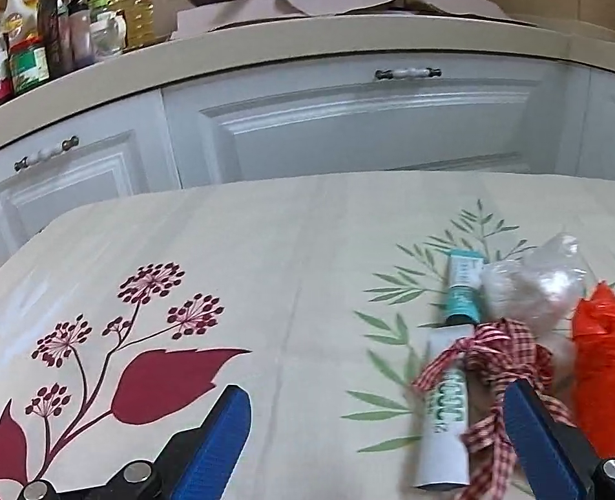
Q: The white tube at [445, 423] is how far from the camera?
A: Approximately 146 mm.
Q: The floral tablecloth at [267, 268] is how far from the camera?
A: Approximately 286 mm.
Q: The red checked ribbon at [493, 365] is how far from the camera?
A: Approximately 162 mm.
Q: The spot at pixel [590, 98] is how far from the camera?
A: Approximately 645 mm.
Q: The spot at pixel [468, 483] is how far from the camera?
A: Approximately 122 mm.
Q: The spot at pixel [374, 425] is how far from the camera?
A: Approximately 165 mm.
Q: How far is the spot at pixel [374, 425] located from the red checked ribbon at [493, 365]?
A: roughly 62 mm
